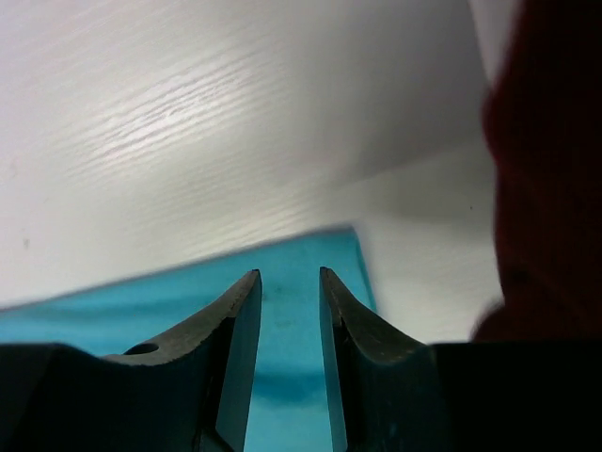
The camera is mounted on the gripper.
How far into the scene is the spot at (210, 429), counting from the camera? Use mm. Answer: 71 mm
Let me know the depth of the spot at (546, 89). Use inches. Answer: 6 in
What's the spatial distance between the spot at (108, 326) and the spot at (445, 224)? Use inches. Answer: 8 in
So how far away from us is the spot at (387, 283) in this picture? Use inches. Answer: 8 in
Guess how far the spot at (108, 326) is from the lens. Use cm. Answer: 23 cm
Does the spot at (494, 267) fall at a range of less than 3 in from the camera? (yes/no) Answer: no
